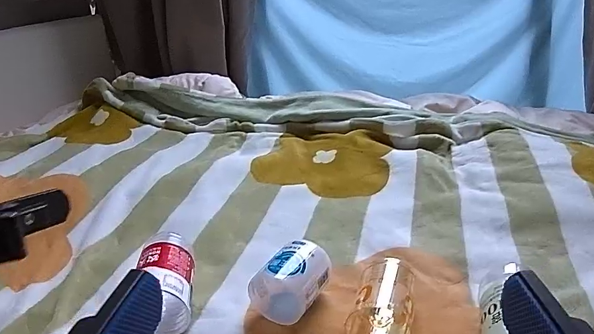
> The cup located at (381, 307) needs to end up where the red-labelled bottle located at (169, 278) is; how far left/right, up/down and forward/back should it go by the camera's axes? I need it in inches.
left 8, up 1 and forward 0
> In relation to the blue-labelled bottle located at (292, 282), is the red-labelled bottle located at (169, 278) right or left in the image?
left
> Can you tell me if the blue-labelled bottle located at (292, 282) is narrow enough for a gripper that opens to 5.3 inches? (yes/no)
yes
